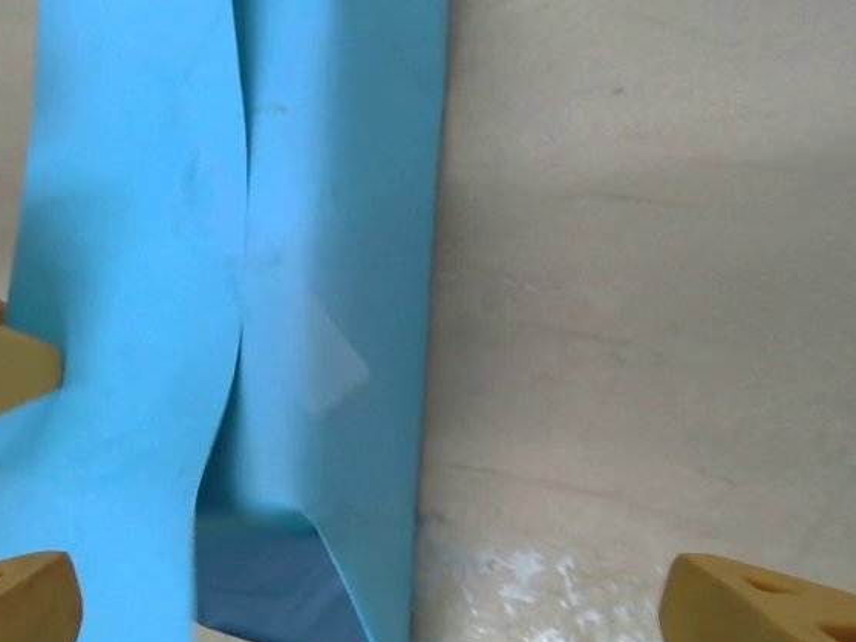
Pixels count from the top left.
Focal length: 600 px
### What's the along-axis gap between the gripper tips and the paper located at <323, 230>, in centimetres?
9.2 centimetres more.

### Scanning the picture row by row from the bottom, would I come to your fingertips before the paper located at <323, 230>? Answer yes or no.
Yes.

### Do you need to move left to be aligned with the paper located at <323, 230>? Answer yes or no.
Yes

